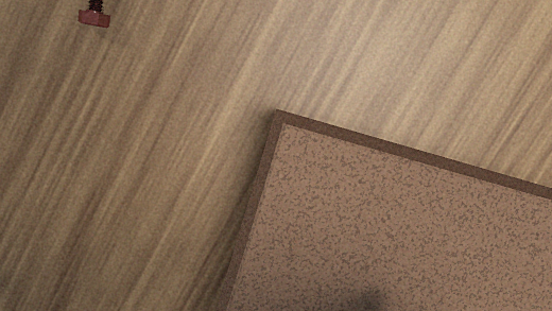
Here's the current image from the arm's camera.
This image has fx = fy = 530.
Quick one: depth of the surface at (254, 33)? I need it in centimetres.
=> Approximately 15.7 centimetres.
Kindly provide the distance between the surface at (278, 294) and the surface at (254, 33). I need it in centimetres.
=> Approximately 7.6 centimetres.
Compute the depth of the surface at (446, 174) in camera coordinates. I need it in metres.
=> Approximately 0.139 metres.
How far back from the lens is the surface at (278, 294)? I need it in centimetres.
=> Approximately 14.4 centimetres.
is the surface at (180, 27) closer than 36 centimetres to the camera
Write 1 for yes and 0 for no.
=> 1
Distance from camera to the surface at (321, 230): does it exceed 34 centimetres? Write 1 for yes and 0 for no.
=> 0
